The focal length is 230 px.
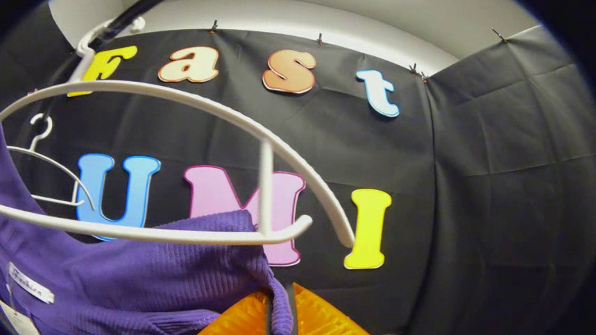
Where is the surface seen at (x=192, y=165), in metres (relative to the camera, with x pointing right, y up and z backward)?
(-0.305, 0.012, -0.593)

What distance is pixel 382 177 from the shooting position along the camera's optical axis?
779mm

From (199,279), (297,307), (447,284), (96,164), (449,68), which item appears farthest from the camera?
(449,68)

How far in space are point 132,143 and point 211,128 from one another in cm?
26.9

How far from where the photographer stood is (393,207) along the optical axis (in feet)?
2.485

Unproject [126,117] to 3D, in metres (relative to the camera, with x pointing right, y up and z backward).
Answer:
(-0.564, 0.208, -0.565)

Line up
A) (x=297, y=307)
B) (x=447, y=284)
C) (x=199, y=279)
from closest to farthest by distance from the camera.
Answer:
(x=297, y=307), (x=199, y=279), (x=447, y=284)

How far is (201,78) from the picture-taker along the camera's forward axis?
68.7 cm

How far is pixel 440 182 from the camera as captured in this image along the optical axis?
2.790 ft

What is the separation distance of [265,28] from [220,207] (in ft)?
3.421

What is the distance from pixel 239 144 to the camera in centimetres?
65.4

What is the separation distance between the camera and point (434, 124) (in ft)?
3.173

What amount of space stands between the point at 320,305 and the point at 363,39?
1.756 metres

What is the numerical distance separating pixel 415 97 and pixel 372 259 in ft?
2.930

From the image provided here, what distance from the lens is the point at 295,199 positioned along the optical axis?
64.8 cm

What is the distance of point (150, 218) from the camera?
512 millimetres

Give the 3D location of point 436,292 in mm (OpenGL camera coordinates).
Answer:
(598, -564, -655)

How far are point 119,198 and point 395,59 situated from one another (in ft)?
4.890

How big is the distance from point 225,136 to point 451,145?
956 millimetres

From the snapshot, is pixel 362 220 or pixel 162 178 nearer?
pixel 162 178

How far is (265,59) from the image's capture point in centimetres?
78.6

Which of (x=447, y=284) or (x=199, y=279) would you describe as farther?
(x=447, y=284)
